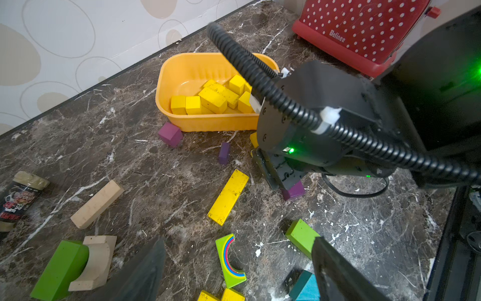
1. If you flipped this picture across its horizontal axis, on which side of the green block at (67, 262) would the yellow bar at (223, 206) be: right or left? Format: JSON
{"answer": "right"}
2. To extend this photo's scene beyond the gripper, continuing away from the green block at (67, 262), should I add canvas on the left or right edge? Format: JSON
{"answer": "right"}
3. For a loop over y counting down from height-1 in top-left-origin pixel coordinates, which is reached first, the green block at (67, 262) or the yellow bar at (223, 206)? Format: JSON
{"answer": "the green block"}
